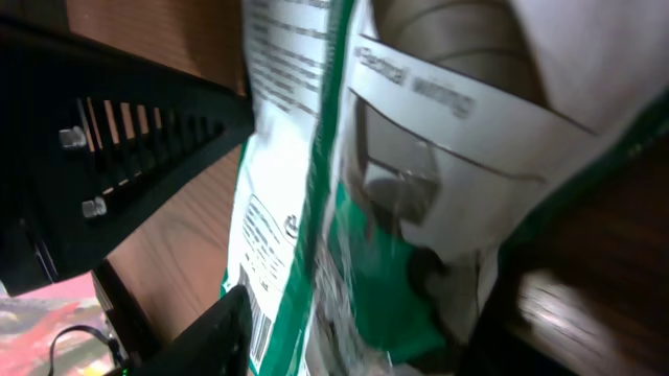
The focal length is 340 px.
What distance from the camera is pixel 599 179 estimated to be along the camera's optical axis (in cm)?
6.3

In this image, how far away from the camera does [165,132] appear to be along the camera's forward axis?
0.346 feet

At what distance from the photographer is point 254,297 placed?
0.141 metres

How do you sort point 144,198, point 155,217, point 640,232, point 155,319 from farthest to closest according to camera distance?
point 155,319 → point 155,217 → point 144,198 → point 640,232

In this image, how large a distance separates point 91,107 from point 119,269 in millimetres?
410

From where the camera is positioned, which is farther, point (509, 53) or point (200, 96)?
point (200, 96)

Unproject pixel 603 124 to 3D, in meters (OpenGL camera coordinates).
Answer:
(0.046, 0.010, -0.057)

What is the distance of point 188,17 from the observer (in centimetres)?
15.4

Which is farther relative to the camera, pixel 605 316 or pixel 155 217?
pixel 155 217

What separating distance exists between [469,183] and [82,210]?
0.097 metres

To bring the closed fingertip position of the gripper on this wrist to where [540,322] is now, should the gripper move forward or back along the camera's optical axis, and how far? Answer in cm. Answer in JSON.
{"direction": "back", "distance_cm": 1.8}

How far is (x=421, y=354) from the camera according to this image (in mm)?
76

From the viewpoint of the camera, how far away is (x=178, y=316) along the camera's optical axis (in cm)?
28.5

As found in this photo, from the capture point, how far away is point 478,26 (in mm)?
64

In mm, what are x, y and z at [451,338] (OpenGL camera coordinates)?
(26, -33, -73)

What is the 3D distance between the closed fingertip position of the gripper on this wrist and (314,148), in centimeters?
4.7

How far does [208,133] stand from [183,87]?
0.020m

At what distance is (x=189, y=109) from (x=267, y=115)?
1.05 inches

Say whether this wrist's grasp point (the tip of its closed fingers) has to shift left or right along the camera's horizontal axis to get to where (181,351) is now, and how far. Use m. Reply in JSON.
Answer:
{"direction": "left", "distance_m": 0.026}

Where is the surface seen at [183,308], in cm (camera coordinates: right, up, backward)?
(-11.7, -9.7, -26.7)

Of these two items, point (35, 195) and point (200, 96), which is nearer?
point (35, 195)

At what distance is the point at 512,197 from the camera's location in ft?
0.208

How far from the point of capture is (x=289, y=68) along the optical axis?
109 mm

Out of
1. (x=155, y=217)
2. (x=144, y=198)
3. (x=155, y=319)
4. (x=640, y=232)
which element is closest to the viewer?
(x=640, y=232)

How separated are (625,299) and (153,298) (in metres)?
0.364

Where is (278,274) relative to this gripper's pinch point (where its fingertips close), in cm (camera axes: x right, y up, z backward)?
(-2.0, 0.2, -3.3)

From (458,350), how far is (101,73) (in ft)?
0.344
